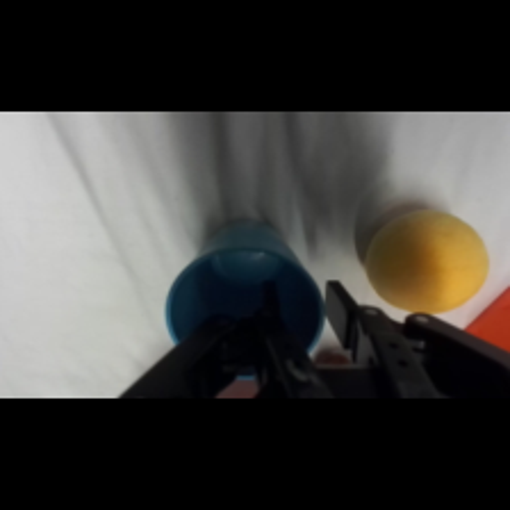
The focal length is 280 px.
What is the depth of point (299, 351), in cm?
8.9
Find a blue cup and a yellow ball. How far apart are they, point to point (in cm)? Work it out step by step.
Blue cup: at (228, 274), depth: about 20.0 cm
Yellow ball: at (424, 260), depth: about 15.2 cm
Offset across the image: about 11.3 cm
Depth offset = 20.0 - 15.2 = 4.8 cm
Total distance = sqrt(offset across the image^2 + depth offset^2) = sqrt(11.3^2 + 4.8^2) = 12.3 cm
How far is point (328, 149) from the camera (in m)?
0.182
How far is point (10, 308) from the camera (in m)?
0.233
